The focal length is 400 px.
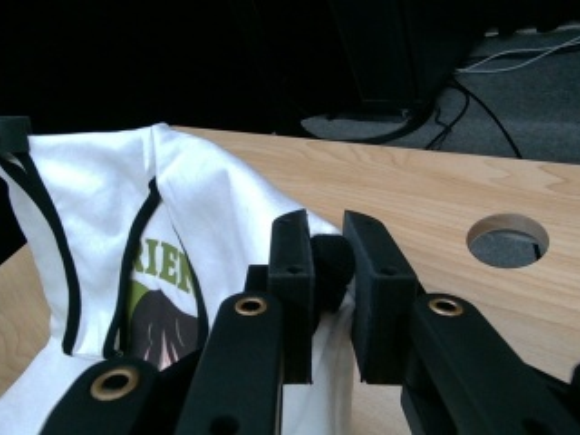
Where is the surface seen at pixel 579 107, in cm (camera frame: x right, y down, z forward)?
(98.6, -37.4, 133.9)

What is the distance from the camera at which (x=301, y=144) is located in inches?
18.05

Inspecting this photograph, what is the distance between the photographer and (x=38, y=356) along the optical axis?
0.36m

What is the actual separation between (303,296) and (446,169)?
303mm

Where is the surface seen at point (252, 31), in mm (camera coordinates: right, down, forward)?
(-120, -600, 1267)

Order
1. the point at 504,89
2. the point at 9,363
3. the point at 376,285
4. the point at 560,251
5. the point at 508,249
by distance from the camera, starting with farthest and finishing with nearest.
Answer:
the point at 504,89
the point at 9,363
the point at 508,249
the point at 560,251
the point at 376,285

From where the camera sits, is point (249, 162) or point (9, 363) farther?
point (249, 162)

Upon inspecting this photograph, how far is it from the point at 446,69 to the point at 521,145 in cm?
54.4

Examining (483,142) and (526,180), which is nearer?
(526,180)

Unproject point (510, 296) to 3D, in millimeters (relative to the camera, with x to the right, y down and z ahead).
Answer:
(135, 49, 242)

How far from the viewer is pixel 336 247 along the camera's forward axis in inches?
3.76

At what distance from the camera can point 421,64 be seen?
4.865 ft

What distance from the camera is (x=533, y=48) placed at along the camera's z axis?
1.69 m

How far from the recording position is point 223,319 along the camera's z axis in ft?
0.22

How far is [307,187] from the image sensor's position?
0.40 m

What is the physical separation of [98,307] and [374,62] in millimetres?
1488

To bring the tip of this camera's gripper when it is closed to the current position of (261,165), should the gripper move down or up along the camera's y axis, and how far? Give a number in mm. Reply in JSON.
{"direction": "up", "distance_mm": 66}

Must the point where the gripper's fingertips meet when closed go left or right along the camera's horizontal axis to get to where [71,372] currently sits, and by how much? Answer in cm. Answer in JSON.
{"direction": "left", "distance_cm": 18.8}

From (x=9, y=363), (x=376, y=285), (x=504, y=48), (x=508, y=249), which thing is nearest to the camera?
(x=376, y=285)

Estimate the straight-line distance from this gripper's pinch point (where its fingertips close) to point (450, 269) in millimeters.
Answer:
190

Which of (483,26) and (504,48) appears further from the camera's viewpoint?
(483,26)

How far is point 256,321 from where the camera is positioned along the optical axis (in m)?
0.07

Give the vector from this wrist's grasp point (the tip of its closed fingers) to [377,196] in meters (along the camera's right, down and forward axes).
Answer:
(0.069, -0.025, 0.236)

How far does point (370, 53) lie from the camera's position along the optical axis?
1.51 metres

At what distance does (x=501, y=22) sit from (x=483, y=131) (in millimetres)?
764

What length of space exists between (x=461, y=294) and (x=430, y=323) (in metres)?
0.21

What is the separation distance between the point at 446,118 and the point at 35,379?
159.3 cm
